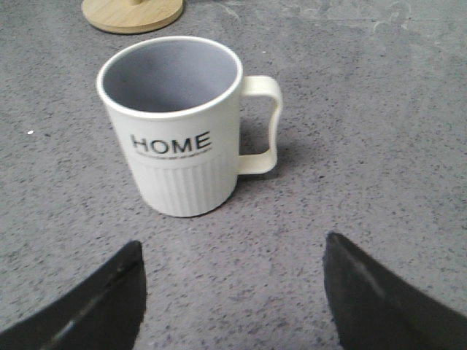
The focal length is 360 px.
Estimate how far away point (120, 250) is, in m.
0.10
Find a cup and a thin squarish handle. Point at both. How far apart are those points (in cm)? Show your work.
Cup: at (171, 91), depth ≈ 25.8 cm
Thin squarish handle: at (258, 85), depth ≈ 21.7 cm
Difference in the image plane ≈ 6.0 cm
Depth difference = 25.8 - 21.7 = 4.1 cm
Total distance = sqrt(difference in the image plane^2 + depth difference^2) = sqrt(6.0^2 + 4.1^2) = 7.3 cm
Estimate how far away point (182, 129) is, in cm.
19.0
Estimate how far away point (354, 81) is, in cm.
35.9
